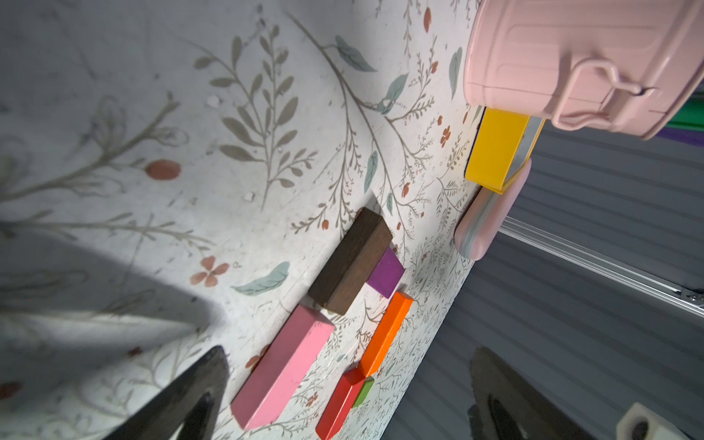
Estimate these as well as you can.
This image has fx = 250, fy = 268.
- the dark brown block near (x=348, y=269) longest visible dimension: 2 inches.
- 3D dist the orange bar near (x=372, y=358) to the dark brown block near (x=348, y=269): 7 inches.
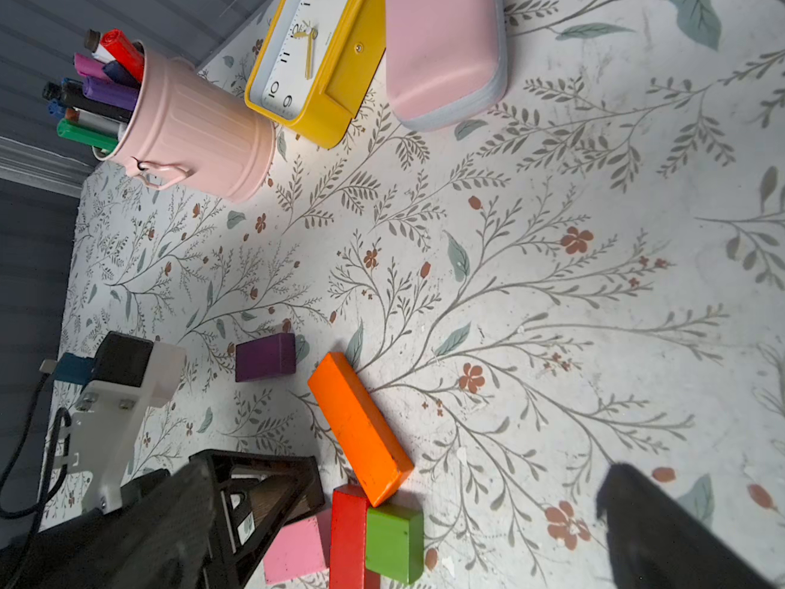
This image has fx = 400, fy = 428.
- the orange bar near (x=379, y=460) longest visible dimension: 4 inches.
- 3D dist the green cube near (x=395, y=543) to the pink block near (x=299, y=548): 3 inches.
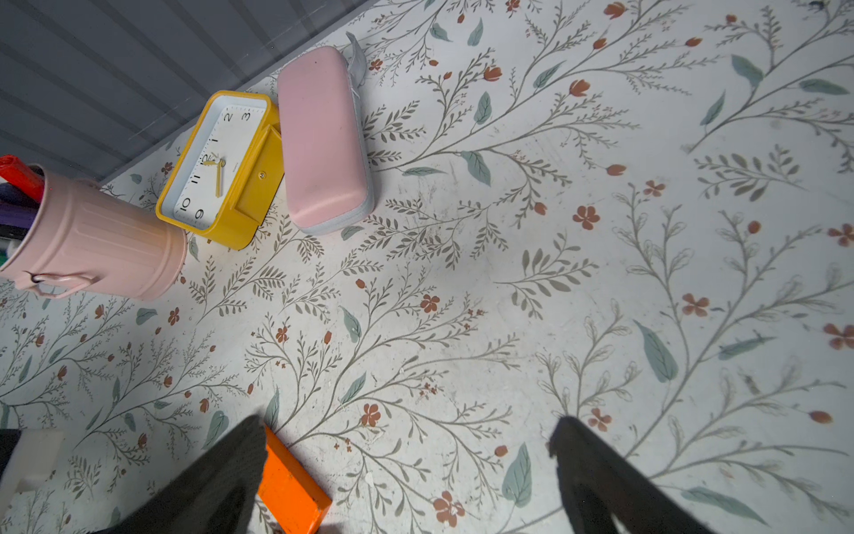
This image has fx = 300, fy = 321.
- the pale pink case longest visible dimension: 7 inches.
- 3D dist the pale pink case near (x=327, y=173) to the orange bar near (x=298, y=503): 9 inches.
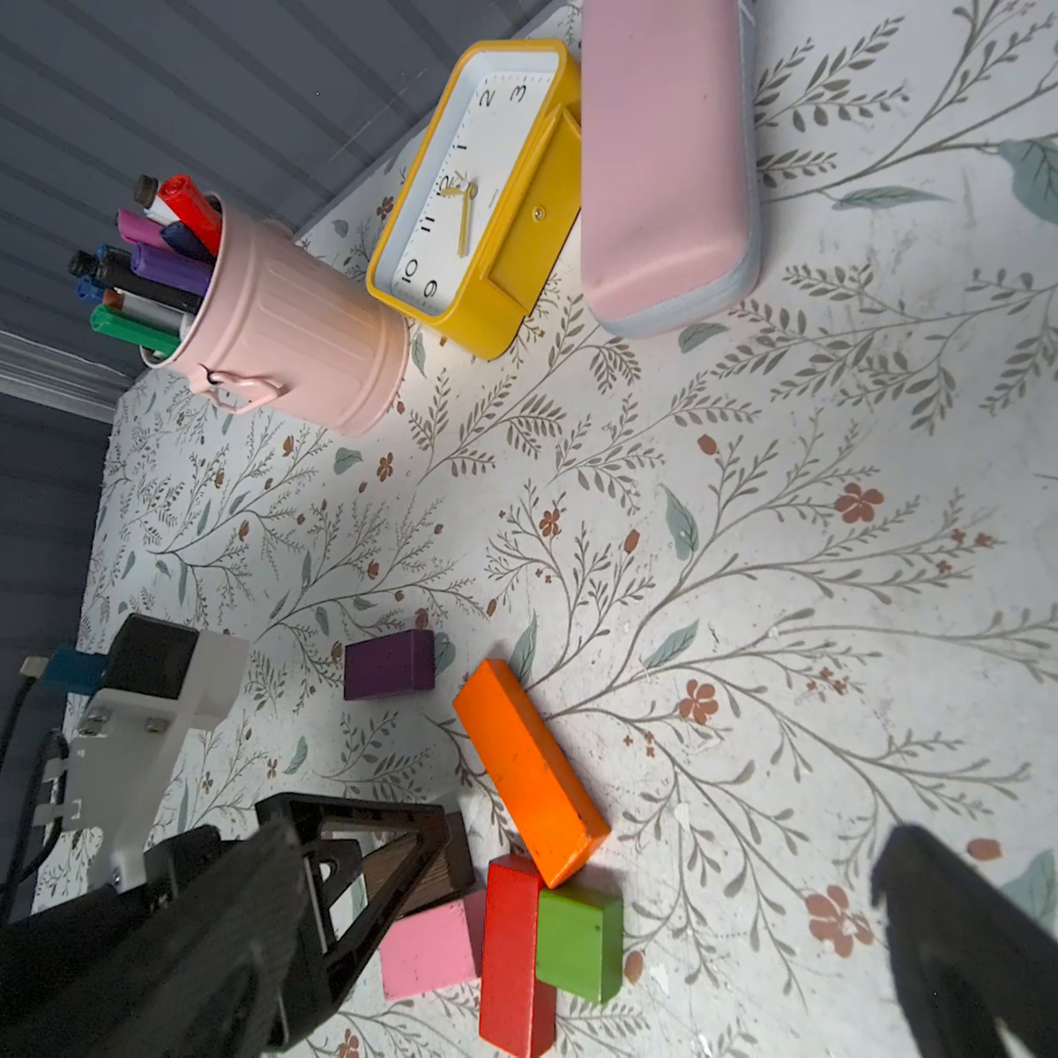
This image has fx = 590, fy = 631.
- 3D dist the orange bar near (x=562, y=828) to the yellow clock near (x=492, y=196): 11 inches.
